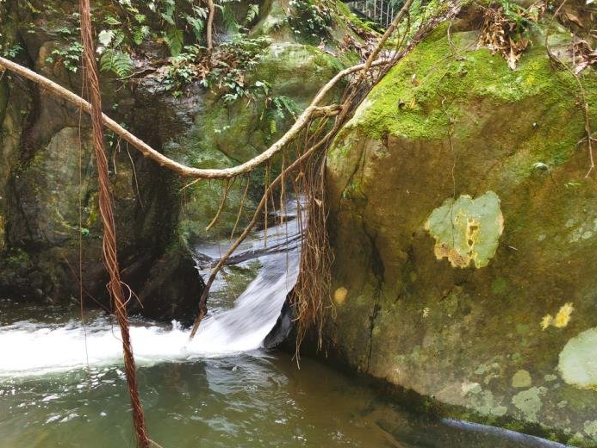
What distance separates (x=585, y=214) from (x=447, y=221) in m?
0.95

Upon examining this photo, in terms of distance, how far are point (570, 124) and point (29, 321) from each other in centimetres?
651

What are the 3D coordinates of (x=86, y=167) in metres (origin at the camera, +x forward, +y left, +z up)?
(6.78, 3.12, 0.83)

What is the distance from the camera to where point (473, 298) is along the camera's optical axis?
369 centimetres

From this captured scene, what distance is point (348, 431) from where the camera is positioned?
11.7ft

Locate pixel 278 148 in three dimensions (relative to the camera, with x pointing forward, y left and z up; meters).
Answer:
(3.69, 0.16, 0.60)

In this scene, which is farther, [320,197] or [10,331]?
[10,331]

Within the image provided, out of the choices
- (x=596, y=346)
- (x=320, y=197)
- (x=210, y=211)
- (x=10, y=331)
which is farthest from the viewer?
(x=210, y=211)

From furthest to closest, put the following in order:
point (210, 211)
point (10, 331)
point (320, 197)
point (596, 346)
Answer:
point (210, 211) > point (10, 331) > point (320, 197) > point (596, 346)

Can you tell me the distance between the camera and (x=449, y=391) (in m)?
3.61

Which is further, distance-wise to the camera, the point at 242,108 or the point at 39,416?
the point at 242,108

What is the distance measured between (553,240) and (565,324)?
60 centimetres

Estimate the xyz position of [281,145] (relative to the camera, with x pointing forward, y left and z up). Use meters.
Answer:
(3.72, 0.14, 0.63)

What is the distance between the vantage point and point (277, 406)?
392cm

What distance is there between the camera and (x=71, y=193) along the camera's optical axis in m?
6.59

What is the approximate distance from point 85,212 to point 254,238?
8.11 feet

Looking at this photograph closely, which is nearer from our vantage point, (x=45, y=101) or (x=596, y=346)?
(x=596, y=346)

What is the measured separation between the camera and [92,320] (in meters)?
6.33

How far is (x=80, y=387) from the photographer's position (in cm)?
431

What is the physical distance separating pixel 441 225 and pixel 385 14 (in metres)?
16.8

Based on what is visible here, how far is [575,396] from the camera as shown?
328 centimetres

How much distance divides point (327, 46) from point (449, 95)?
587 centimetres

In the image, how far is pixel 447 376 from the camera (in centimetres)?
365
